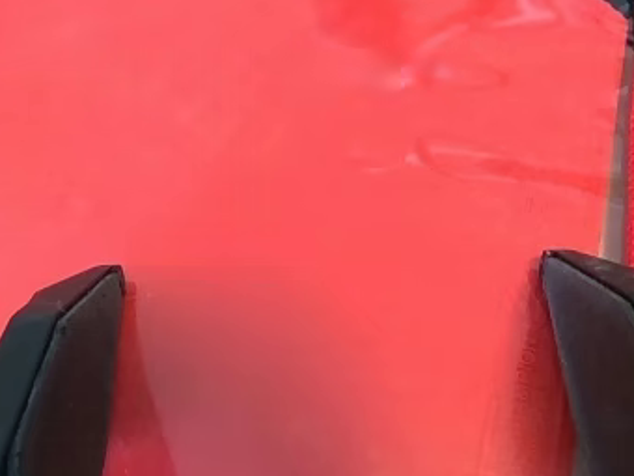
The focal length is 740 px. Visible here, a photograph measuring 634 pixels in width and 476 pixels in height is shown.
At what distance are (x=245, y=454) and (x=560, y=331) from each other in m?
0.052

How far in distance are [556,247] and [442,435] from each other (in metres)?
0.040

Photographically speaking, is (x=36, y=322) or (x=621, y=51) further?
(x=621, y=51)

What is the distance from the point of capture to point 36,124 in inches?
5.41

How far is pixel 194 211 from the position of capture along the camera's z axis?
12.9 centimetres

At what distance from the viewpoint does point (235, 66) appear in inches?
5.74

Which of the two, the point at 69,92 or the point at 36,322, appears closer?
the point at 36,322

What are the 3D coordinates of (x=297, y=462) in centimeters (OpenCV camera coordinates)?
(-0.3, 3.3, 10.9)

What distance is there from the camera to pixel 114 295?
0.116 m

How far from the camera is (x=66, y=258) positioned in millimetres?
123

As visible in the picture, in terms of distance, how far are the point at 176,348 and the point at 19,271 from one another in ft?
0.098

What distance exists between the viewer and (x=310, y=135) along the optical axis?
13.8cm

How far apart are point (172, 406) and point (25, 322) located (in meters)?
0.028

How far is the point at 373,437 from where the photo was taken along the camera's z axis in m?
0.111

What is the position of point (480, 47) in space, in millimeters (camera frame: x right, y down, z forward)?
(33, -38, 151)

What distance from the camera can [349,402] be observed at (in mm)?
114

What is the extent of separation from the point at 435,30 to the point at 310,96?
3.1cm

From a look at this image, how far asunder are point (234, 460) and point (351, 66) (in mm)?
80

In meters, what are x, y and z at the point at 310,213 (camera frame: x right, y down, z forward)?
(-0.001, -0.004, 0.130)

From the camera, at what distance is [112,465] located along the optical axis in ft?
0.354
